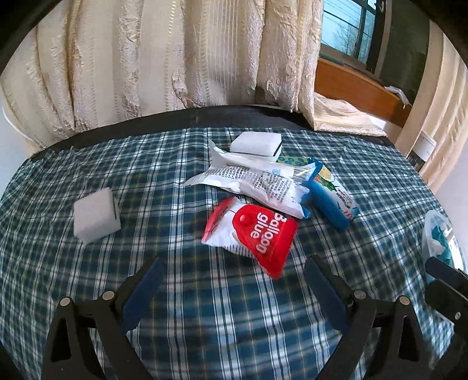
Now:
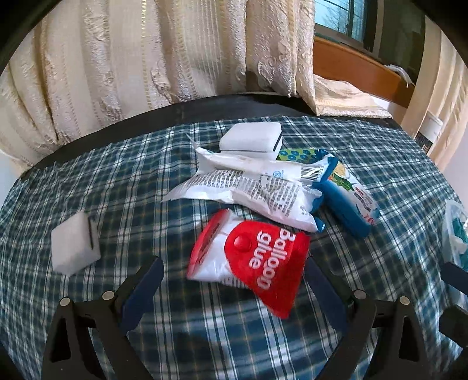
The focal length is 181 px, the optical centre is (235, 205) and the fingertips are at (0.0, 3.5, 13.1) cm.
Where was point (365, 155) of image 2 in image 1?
[353, 167]
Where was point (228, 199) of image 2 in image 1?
[236, 188]
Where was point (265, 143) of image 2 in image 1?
[267, 149]
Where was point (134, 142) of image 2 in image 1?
[152, 137]
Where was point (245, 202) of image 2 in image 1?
[249, 192]
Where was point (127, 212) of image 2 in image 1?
[148, 194]
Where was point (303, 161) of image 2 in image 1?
[297, 165]
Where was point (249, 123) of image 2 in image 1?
[255, 132]
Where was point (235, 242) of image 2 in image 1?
[241, 218]
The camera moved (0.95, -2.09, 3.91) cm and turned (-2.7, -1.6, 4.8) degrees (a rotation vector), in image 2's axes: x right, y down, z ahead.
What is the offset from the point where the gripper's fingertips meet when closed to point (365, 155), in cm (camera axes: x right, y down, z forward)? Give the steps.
In image 1: (353, 167)
Lens distortion: too large to triangulate
Estimated depth ≈ 22.1 cm
Right of the camera ≈ 20.3 cm
Down from the camera ≈ -7.7 cm
Offset = (right, down, depth) - fingertips = (20.3, -7.7, 22.1) - (0.0, 3.5, 13.1) = (20.3, -11.2, 9.0) cm
Between the fingers? no
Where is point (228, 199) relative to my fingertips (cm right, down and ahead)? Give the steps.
In image 1: (236, 188)
Lens distortion: small
With the camera's turn undone = (236, 188) rotated by (2.7, 1.6, -4.8) degrees = (239, 179)
Shift in y = 179 - 199 = -20 px
Pixels from centre = 179 - 205 = -26 px
Depth = (focal length × move down - pixels from centre × move ahead) / shift = (181 × (-2.09) - (-26) × 3.91) / (-20) = (-378.29 - (-101.66)) / (-20) = -276.63 / (-20) = 13.8 cm
Right of the camera = (x - centre x) × depth / focal length = (228 - 235) × 13.8 / 181 = -0.5 cm
Down from the camera = (y - centre y) × depth / focal length = (199 - 205) × 13.8 / 181 = -0.5 cm
Offset = (right, down, depth) - fingertips = (-0.5, -0.5, 13.8) - (0.0, 3.5, 13.1) = (-0.5, -4.0, 0.7) cm
Between the fingers? no
